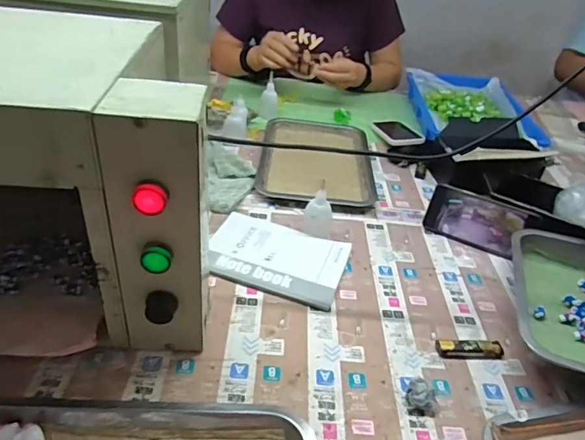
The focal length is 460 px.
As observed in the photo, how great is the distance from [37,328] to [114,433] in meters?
0.163

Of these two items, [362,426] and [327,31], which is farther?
[327,31]

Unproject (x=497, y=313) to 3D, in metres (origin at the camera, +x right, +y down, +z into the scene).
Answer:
(0.273, 0.125, 0.618)

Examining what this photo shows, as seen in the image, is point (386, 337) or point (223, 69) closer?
point (386, 337)

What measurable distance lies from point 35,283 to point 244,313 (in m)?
0.252

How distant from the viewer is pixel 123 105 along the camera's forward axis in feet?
1.202

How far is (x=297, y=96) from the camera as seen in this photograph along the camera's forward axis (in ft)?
3.595

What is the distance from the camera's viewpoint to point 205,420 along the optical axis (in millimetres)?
437

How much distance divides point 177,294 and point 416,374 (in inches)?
11.13

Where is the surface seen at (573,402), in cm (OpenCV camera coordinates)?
(30.8, 20.1, 50.9)

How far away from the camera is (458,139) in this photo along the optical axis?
31.16 inches

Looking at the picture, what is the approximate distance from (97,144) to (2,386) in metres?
0.272

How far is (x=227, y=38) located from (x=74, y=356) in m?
0.931

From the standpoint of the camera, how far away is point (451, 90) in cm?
108.5

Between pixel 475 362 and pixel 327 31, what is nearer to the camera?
pixel 475 362

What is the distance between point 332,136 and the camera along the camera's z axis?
0.968 meters

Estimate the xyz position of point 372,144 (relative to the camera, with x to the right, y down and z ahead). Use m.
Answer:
(0.166, -0.155, 0.960)

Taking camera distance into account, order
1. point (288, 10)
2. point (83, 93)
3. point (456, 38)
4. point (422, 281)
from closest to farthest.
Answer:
point (83, 93) → point (422, 281) → point (288, 10) → point (456, 38)

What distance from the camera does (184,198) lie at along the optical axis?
0.400 m

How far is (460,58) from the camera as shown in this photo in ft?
6.430

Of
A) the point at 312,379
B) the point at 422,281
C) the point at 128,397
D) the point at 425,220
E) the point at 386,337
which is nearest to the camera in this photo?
the point at 128,397

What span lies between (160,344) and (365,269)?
301 millimetres

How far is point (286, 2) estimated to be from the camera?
1118 mm
